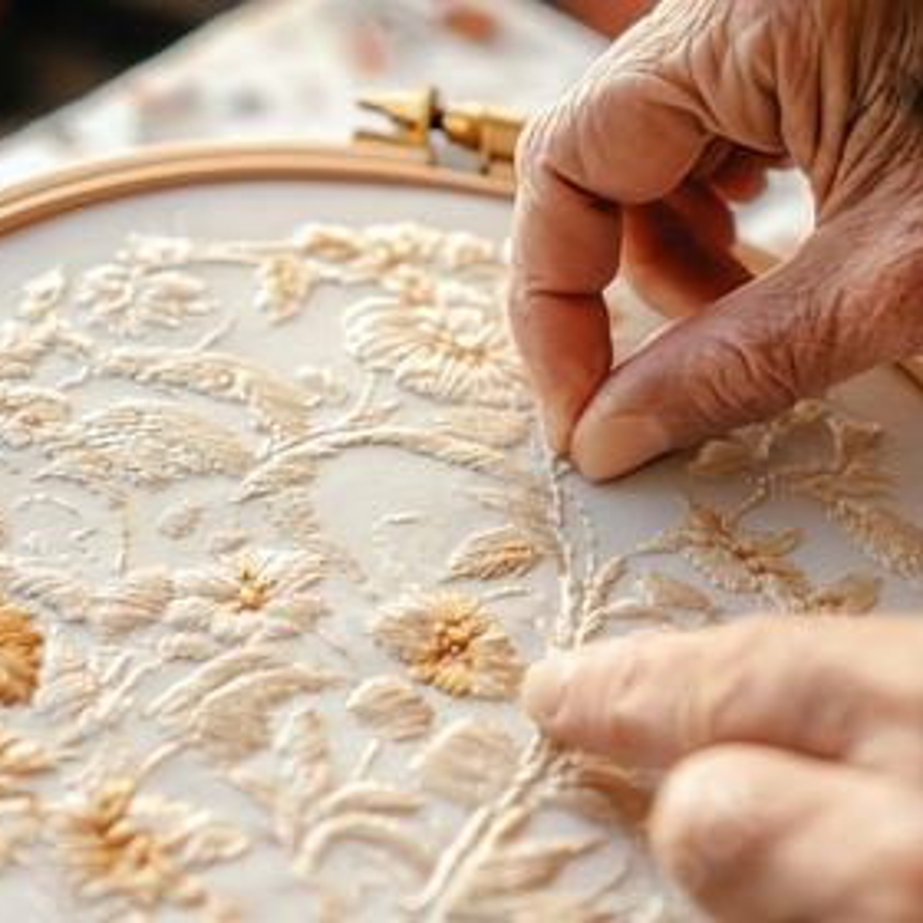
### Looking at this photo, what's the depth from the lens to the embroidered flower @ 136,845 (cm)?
40.5 centimeters

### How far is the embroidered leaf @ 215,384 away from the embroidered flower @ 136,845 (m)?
0.102 meters

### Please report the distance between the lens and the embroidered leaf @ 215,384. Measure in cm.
47.3 centimeters

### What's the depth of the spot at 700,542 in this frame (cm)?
45.9 centimeters

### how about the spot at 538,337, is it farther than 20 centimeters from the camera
Yep

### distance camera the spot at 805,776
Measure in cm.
37.4 centimeters

